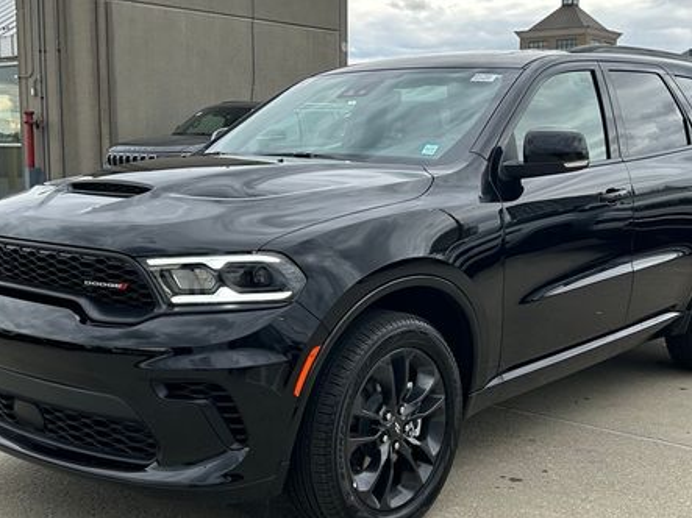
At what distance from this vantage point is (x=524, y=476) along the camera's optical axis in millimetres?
4097

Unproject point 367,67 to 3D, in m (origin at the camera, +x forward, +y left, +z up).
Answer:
(4.88, -0.11, 0.96)

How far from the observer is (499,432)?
4.68 metres

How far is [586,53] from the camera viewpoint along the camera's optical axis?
4.82 meters

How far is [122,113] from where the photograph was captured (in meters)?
14.8

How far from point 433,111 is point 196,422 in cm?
192

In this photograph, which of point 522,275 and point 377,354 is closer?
point 377,354

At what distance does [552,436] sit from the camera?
4.64 meters

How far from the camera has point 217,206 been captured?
323 centimetres

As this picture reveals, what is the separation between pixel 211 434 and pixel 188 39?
13.6 m

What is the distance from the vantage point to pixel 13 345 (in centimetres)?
320

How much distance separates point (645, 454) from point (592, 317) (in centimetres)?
66

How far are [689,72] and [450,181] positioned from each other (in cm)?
270

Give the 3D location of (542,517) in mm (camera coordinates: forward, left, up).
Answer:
(3670, -749, -984)

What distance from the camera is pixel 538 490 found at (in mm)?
3940

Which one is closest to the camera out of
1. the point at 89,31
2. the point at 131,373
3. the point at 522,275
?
the point at 131,373

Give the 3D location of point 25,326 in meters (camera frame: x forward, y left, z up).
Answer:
(3.17, 1.04, -0.22)

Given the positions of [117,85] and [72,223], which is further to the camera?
[117,85]

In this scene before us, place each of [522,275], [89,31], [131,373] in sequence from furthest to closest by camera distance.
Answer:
[89,31]
[522,275]
[131,373]

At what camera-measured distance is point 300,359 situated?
3.01 m

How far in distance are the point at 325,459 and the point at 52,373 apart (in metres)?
0.91

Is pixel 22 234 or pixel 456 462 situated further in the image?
pixel 456 462

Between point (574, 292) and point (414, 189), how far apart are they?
108cm
